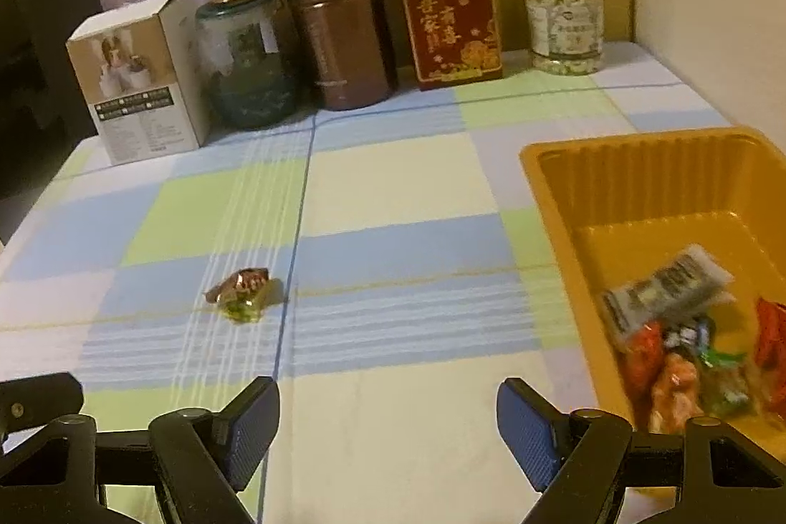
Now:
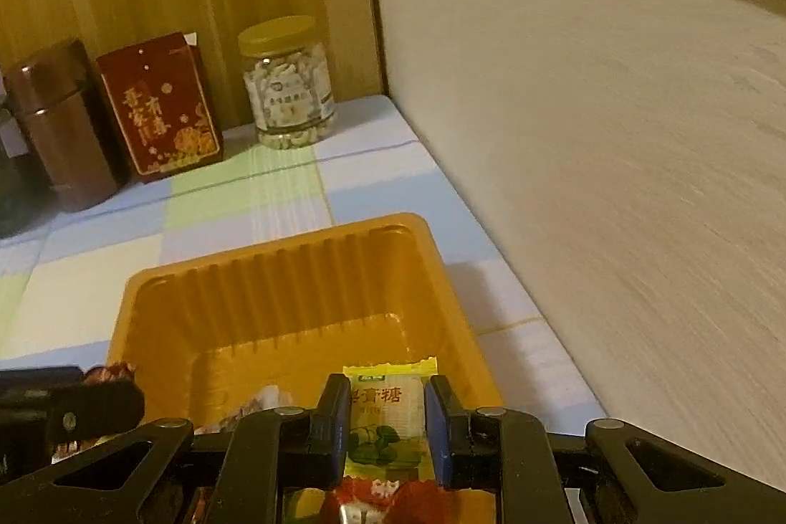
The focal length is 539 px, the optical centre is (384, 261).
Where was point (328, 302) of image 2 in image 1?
[686, 194]
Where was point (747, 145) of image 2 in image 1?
out of view
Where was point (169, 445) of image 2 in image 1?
on the gripper
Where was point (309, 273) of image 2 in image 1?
[678, 166]
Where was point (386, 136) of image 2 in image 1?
[655, 76]
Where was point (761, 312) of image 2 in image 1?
out of view
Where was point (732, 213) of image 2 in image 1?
out of view
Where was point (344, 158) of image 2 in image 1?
[625, 88]
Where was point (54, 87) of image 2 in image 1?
out of view
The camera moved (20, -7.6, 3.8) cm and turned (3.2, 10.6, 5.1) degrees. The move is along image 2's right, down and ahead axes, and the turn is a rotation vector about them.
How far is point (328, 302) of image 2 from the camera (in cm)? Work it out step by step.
In image 1: (686, 194)
Lens distortion: too large to triangulate
Estimated depth ≈ 37.7 cm
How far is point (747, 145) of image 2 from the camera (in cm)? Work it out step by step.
In image 1: out of view, so can't triangulate
Estimated depth ≈ 15.1 cm
